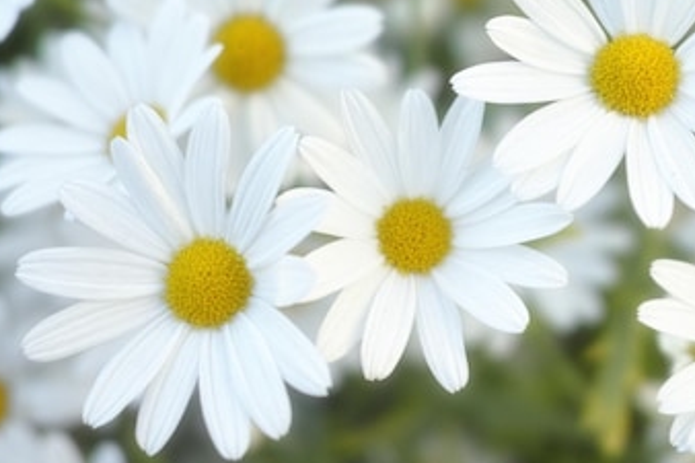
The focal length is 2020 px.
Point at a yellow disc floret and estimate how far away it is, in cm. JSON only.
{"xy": [208, 282], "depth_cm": 31.0}
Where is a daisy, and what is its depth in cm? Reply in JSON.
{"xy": [630, 64], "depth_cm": 32.0}
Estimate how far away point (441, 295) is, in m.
0.315
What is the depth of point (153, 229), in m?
0.315
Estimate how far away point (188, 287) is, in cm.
31.1
